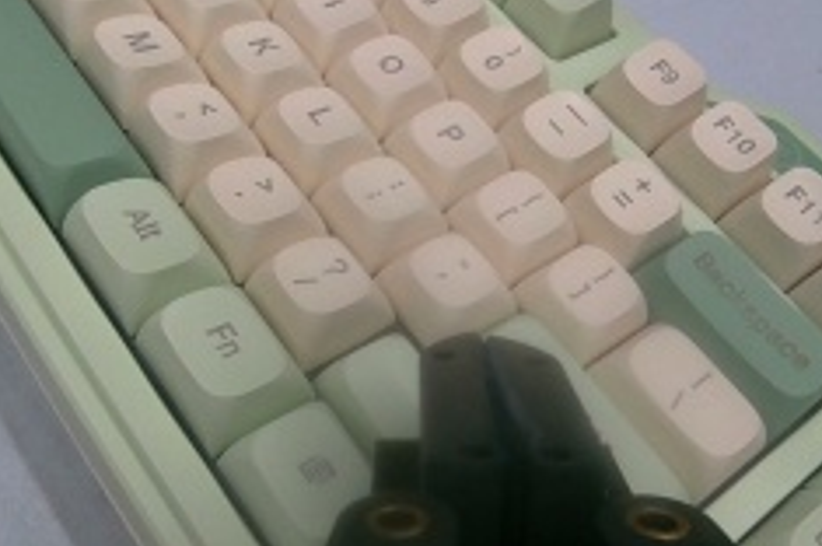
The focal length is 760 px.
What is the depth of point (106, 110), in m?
0.13
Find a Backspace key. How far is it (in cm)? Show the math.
Location: (746, 323)
Edge pixels: (675, 247), (810, 412)
Span in the image = sqrt((810 - 675)**2 + (412 - 247)**2) = 213 px
Physical span ~ 3.5 cm
Depth = focal length * physical span / span in the image = 760 * 3.5 / 213 = 12.5 cm
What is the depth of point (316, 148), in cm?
12.9
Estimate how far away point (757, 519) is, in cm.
11.8
